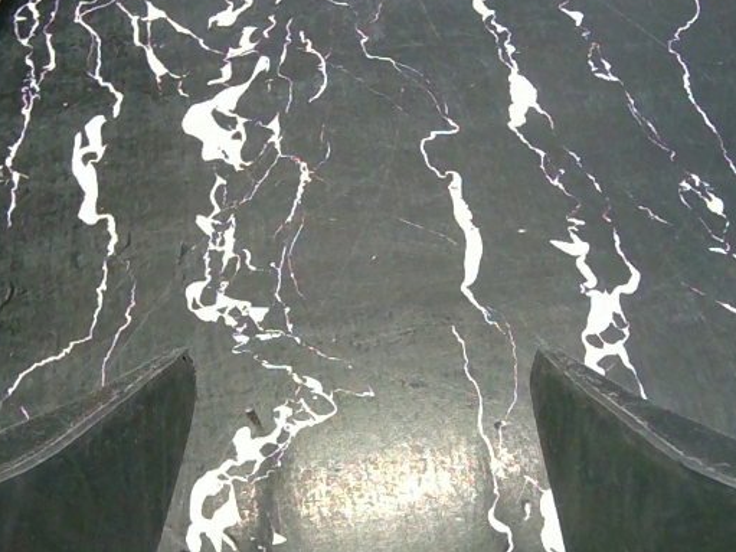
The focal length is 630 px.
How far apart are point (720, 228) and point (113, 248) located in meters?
0.225

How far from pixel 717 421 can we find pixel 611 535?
0.122 metres

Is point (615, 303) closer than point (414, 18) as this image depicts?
Yes

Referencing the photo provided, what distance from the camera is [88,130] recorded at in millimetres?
259

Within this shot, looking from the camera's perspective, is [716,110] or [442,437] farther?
[716,110]

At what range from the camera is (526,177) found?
24.0 cm

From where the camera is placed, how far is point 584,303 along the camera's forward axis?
0.217 m

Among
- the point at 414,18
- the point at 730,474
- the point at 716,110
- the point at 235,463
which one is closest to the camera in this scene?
the point at 730,474

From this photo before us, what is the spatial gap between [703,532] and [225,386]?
0.535 ft

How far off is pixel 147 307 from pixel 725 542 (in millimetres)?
196

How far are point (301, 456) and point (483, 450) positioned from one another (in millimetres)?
58

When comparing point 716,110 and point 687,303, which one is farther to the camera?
point 716,110

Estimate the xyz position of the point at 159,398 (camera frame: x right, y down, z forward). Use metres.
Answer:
(-0.042, 0.024, 0.124)

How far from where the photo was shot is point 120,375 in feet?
0.699

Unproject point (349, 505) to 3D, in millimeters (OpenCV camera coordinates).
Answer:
(-6, 71, 192)

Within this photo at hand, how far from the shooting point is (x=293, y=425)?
0.203 m

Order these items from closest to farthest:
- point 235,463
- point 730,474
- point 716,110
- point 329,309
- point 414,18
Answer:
point 730,474 < point 235,463 < point 329,309 < point 716,110 < point 414,18

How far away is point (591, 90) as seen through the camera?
25.7 cm

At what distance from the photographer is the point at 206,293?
0.225 metres

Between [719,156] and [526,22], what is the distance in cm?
9.9

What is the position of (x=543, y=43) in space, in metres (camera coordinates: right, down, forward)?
(0.075, -0.100, 0.268)

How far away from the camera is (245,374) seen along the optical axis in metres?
0.211

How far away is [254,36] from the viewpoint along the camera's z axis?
277 millimetres
